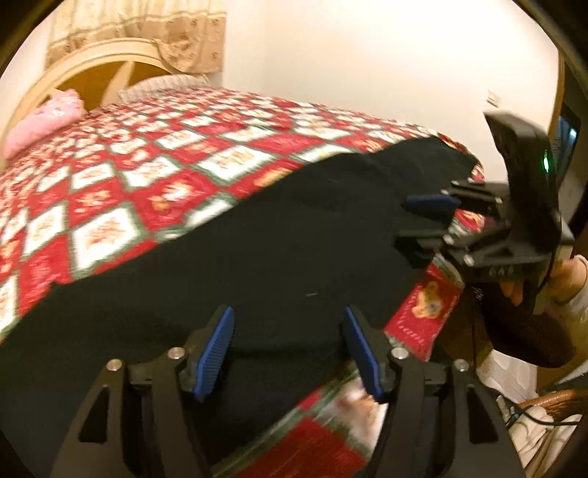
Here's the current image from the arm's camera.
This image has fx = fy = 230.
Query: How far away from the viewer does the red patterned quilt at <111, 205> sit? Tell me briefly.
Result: The camera is 0.213 m from the red patterned quilt at <111, 205>.
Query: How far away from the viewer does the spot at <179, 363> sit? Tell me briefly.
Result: The camera is 0.068 m from the spot at <179, 363>.
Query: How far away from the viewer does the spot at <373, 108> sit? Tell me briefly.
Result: The camera is 1.253 m from the spot at <373, 108>.
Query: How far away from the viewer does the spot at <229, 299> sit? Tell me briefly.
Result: The camera is 0.140 m from the spot at <229, 299>.
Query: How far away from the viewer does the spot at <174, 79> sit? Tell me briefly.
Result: The camera is 1.041 m from the spot at <174, 79>.
